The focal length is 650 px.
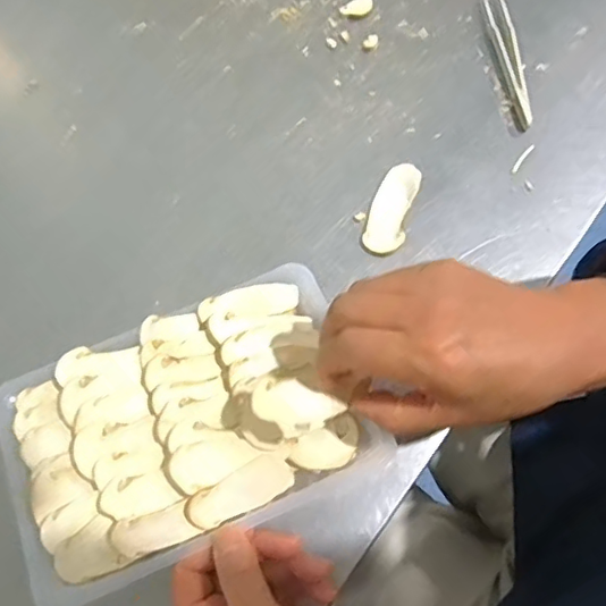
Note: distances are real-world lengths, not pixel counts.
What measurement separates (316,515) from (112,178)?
0.27 metres

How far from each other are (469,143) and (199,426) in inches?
10.70

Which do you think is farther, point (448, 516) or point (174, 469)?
point (448, 516)

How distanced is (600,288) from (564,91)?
0.21 meters

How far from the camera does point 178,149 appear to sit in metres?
0.47

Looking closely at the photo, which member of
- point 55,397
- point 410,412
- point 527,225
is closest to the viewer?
point 410,412

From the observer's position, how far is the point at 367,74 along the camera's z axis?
1.598 feet

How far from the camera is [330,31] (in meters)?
0.50

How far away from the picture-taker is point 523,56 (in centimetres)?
48.0

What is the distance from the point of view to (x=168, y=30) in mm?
505

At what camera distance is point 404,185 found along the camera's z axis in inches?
17.69

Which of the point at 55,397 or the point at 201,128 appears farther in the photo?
the point at 201,128

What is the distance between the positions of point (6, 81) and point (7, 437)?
0.26 m

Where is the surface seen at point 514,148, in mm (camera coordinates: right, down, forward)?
(150, -108, 461)

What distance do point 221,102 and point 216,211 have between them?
0.274 feet

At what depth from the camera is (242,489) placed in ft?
1.17

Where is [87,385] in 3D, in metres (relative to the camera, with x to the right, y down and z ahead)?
(-0.126, 0.050, 0.387)

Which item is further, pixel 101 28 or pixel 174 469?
pixel 101 28

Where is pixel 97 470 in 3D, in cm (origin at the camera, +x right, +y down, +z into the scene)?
(-11.5, 9.5, 36.3)

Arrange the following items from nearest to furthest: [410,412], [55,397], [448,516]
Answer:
[410,412] → [55,397] → [448,516]

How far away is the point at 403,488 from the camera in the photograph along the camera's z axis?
389mm

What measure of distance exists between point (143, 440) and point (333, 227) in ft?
0.62

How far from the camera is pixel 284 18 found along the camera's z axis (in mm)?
504
